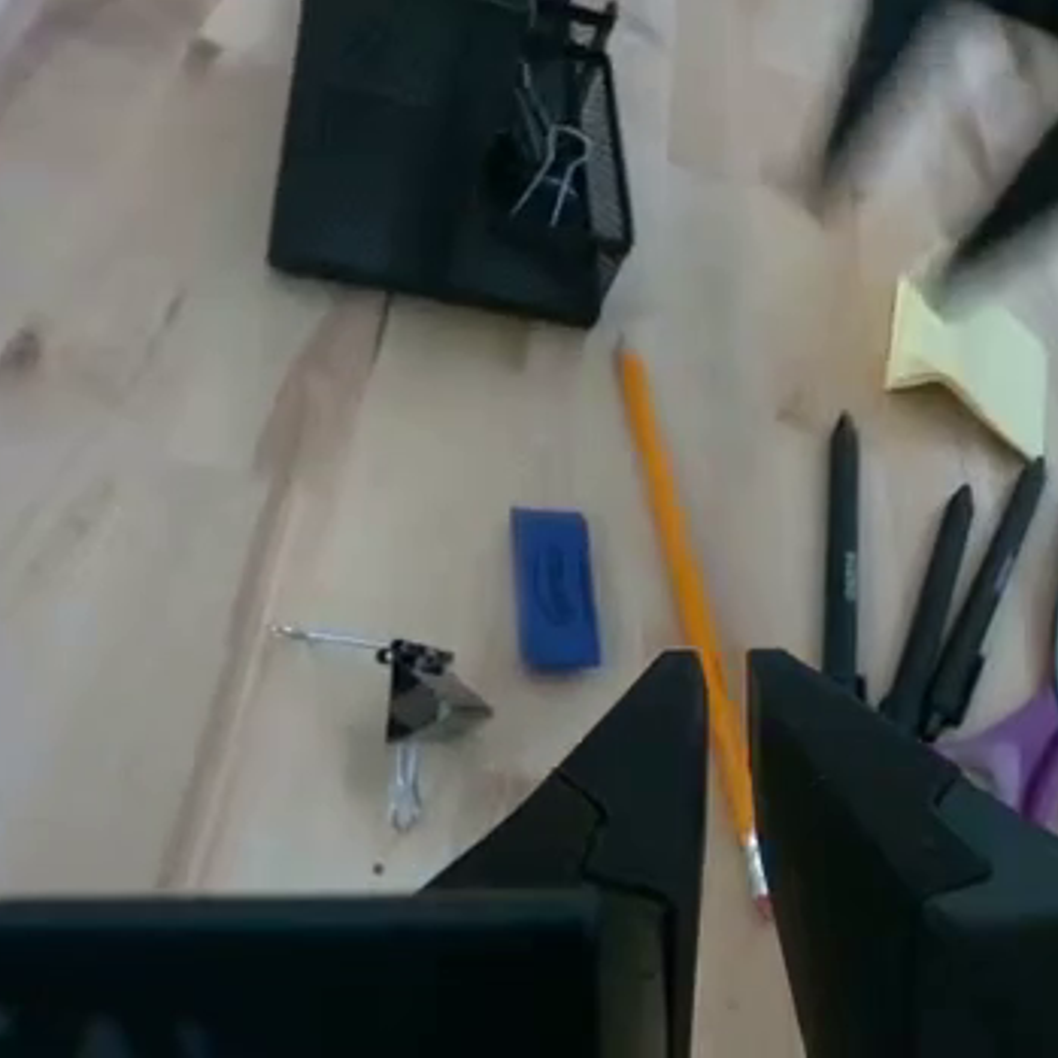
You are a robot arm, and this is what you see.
Can you see whether the organizer at <431, 134> or the small binder clip at <413, 695> is farther from the camera?
the organizer
What depth does the camera see the blue eraser at <556, 586> at?
10.4 inches
distance from the organizer at <431, 134> to the small binder clip at <413, 695>?
8.3 inches
Determine whether the blue eraser at <556, 586> is narrower than 0.4 inches. Return a boolean.
false
